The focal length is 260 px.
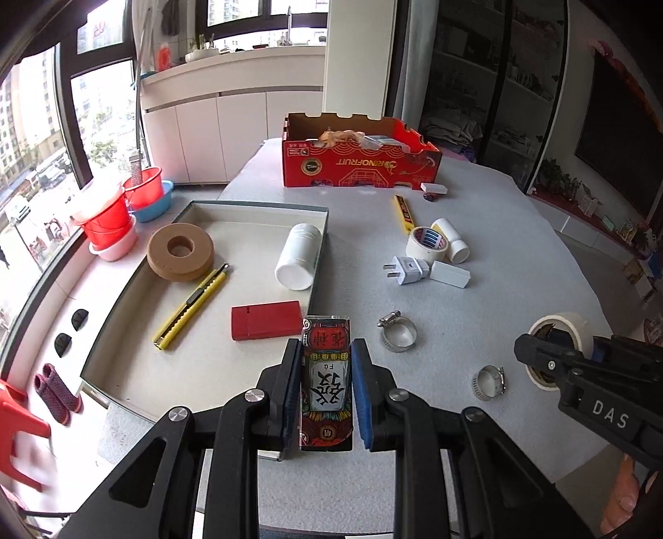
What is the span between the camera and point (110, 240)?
36.94 inches

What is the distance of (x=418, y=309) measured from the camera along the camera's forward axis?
26.8 centimetres

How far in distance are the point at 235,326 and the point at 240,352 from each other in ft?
0.081

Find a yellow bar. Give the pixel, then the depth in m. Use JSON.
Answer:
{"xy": [404, 212], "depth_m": 0.380}

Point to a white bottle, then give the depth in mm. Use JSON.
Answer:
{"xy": [299, 255], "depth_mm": 252}

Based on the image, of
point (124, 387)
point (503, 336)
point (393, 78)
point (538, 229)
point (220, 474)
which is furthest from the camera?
point (393, 78)

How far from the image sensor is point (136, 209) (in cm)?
114.6

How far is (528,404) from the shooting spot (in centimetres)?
18.6

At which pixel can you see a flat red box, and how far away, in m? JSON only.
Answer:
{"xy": [267, 319], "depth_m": 0.233}

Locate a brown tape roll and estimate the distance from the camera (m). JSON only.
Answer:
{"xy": [181, 251], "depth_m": 0.275}

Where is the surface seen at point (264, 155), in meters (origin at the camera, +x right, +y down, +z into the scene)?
(-0.144, -0.299, 0.534)

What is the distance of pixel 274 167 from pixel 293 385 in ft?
1.628

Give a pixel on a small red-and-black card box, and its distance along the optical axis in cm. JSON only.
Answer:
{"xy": [327, 386], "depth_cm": 10.9}

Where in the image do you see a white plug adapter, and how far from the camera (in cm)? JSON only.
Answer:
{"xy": [406, 270], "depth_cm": 28.1}

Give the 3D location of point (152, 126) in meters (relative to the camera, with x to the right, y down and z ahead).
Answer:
(-1.077, -0.976, 1.086)

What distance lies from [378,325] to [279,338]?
9.7 cm

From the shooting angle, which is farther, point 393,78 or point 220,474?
point 393,78

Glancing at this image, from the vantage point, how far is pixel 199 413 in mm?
72

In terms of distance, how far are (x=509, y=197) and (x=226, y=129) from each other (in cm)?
134.2

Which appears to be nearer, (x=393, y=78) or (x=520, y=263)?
(x=520, y=263)

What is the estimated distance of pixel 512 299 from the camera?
283 millimetres

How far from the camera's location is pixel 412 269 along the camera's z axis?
0.929 ft

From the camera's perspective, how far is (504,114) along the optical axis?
1.070 meters
